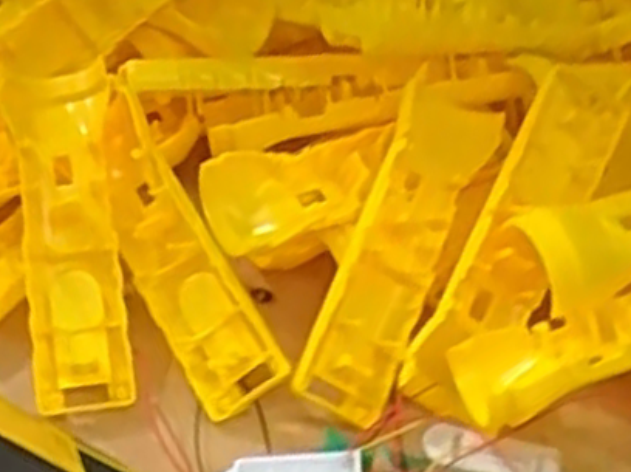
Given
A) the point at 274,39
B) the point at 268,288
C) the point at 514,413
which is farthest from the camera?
the point at 274,39

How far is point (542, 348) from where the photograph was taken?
469 mm

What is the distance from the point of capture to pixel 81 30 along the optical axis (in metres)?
0.546

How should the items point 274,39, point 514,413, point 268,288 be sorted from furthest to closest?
point 274,39 > point 268,288 > point 514,413

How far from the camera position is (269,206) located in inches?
19.76

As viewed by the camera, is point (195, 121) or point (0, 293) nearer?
point (0, 293)

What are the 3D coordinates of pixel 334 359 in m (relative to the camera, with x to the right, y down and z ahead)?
(0.008, 0.053, 0.466)

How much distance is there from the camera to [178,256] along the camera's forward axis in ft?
1.573

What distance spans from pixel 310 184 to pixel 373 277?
0.203 feet

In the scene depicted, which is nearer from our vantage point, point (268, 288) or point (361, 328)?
point (361, 328)

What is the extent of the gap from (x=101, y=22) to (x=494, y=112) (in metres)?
0.207

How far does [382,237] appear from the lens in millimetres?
482

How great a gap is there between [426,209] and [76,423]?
0.183 m

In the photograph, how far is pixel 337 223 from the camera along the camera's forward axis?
506mm

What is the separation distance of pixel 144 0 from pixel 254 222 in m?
0.149

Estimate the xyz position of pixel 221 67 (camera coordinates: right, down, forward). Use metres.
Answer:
(-0.046, -0.083, 0.527)

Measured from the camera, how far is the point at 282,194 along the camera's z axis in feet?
1.670

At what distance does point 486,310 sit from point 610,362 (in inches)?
2.56

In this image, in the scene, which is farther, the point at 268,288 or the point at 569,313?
the point at 268,288

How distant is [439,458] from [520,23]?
0.804 feet

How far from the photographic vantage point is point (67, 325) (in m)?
0.466

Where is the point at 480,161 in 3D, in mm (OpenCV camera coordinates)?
(77, -35, 515)

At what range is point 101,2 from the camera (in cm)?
54.3
